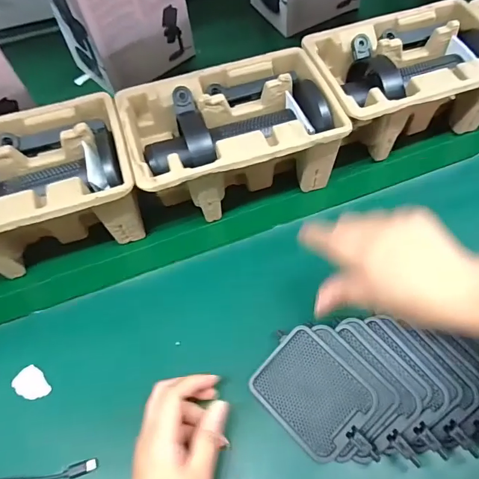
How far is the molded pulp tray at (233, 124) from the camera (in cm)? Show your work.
Edges: (131, 168), (346, 115)
True size ≈ 25.9 cm
Apparent size = √((346 - 131)² + (168 - 115)²) = 221 px
Focal length ≈ 420 px
Distance from the camera = focal length × true size / apparent size = 420 × 25.9 / 221 = 49.2 cm
